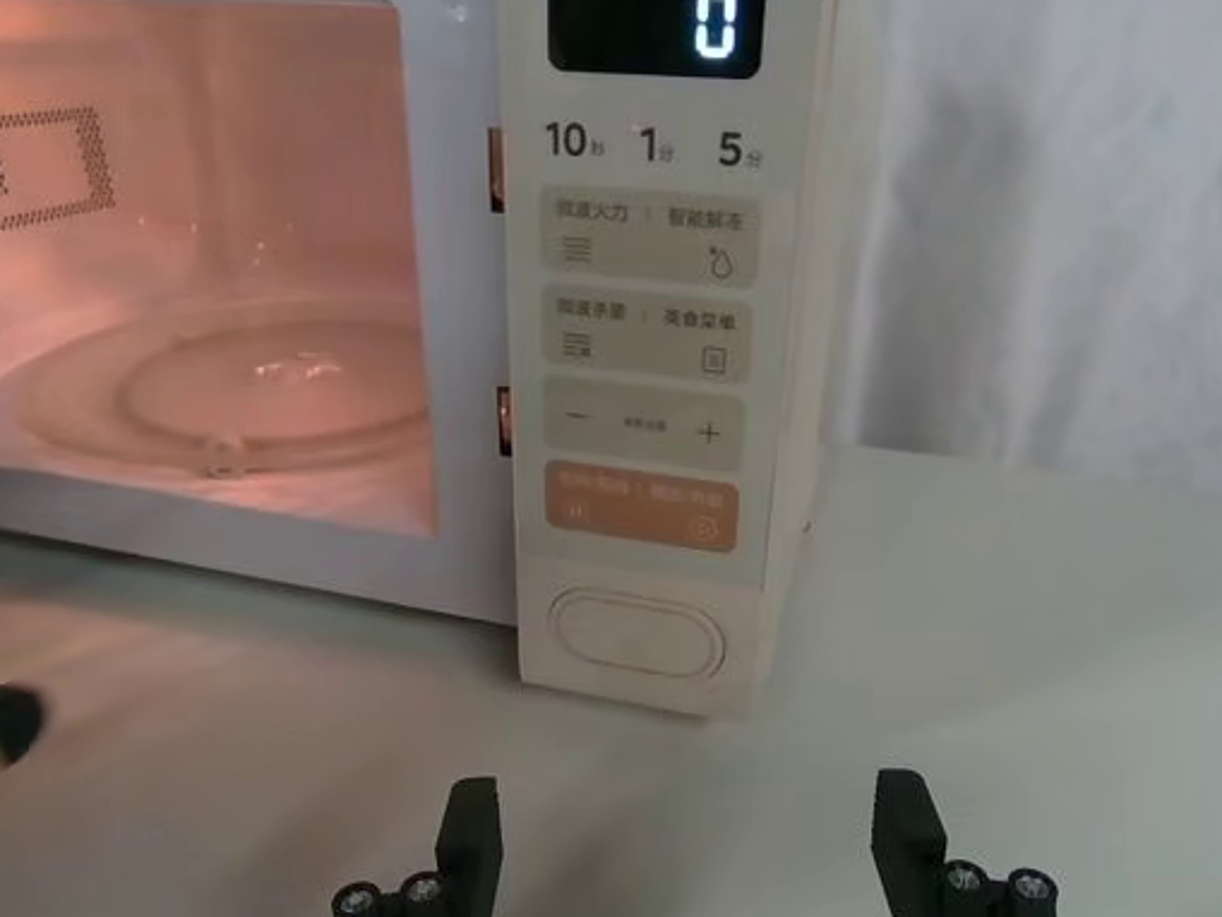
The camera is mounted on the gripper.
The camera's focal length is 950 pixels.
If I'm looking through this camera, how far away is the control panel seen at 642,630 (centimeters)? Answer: Approximately 30.1 centimeters.
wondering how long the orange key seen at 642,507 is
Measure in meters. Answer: Estimated 0.058 meters.
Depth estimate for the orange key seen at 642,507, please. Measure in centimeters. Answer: Depth: 28.1 centimeters.
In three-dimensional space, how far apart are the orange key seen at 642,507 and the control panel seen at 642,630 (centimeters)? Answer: 4.4 centimeters
